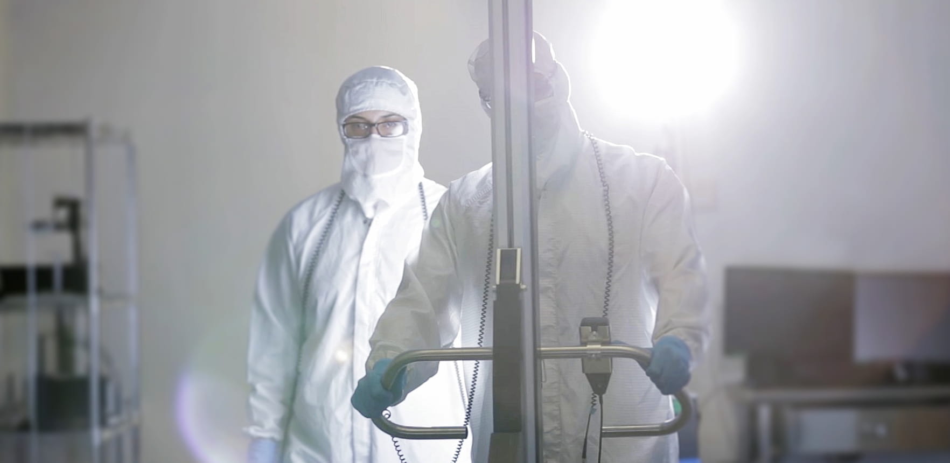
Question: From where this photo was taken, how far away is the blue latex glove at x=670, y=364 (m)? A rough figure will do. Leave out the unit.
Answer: 2.5

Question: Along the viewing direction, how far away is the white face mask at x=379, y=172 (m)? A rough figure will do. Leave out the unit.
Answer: 2.5

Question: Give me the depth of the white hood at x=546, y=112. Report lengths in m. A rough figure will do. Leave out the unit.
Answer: 2.6

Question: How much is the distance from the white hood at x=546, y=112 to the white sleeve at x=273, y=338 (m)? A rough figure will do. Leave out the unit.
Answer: 0.8

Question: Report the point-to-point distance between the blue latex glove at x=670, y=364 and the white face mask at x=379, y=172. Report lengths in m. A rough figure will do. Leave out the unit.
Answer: 0.8

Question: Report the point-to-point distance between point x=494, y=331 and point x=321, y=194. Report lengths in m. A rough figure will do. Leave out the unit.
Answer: 0.5

